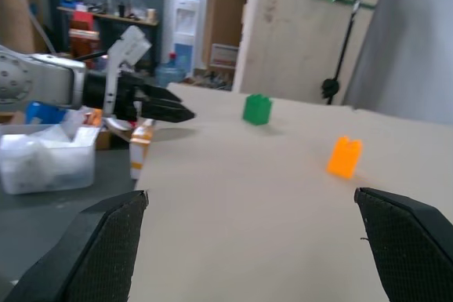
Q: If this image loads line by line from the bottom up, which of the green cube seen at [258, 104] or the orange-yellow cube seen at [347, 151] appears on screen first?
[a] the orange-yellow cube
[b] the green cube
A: a
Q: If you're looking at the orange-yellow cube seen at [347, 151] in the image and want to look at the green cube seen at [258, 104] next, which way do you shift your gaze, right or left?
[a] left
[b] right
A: a
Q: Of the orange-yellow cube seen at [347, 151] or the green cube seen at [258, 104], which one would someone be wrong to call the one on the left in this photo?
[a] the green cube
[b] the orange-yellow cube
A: b
